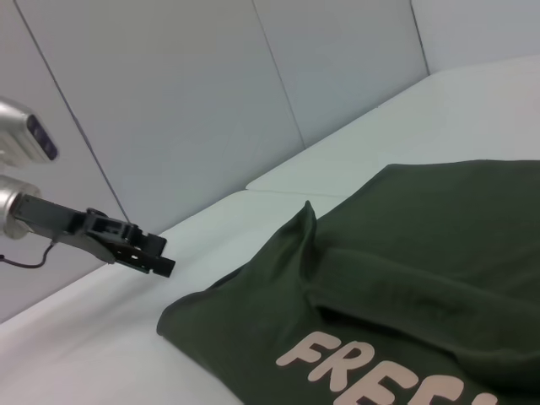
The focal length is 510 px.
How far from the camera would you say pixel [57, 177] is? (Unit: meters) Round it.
I'd estimate 0.78 meters.
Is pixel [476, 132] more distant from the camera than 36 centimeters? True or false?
True
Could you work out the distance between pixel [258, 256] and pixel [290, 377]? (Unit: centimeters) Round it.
I get 22 centimeters.
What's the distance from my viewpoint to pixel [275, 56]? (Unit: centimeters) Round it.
The depth is 98 centimeters.
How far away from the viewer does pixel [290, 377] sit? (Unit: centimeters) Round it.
I'd estimate 38 centimeters.
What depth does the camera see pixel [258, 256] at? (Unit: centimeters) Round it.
Close to 58 centimeters.
